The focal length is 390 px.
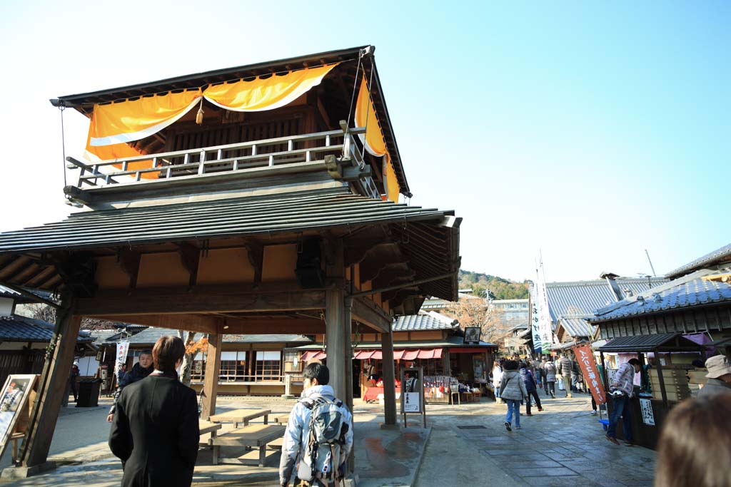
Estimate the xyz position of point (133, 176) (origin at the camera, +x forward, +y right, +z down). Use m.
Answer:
(9.05, -5.36, -1.55)

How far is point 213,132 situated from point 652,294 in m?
12.1

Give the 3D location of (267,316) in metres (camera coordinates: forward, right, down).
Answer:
(11.20, -2.81, 2.10)

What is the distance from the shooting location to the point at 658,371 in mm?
7547

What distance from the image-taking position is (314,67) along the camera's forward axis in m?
7.66

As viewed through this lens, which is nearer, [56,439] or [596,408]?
[56,439]

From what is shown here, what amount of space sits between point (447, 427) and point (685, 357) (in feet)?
20.5

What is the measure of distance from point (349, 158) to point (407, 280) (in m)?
3.40

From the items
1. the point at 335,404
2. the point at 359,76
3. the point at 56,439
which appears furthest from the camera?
the point at 56,439

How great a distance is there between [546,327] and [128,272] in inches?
1146

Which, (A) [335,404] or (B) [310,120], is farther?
(B) [310,120]

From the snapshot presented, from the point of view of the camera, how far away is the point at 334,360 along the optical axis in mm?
5520

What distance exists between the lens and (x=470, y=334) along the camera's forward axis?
19.1 m

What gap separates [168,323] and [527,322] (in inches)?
2036

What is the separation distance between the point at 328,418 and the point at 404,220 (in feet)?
8.37

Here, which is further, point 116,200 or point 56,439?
point 56,439

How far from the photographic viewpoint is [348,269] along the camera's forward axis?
639cm

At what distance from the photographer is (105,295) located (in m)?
6.90

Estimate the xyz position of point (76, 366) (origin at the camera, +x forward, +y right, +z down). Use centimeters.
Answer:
(2089, -1545, 655)

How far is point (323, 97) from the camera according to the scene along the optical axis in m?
8.73

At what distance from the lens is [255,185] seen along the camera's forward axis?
7375mm

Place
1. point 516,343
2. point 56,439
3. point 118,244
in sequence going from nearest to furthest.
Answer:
point 118,244 < point 56,439 < point 516,343

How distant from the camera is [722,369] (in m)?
4.21
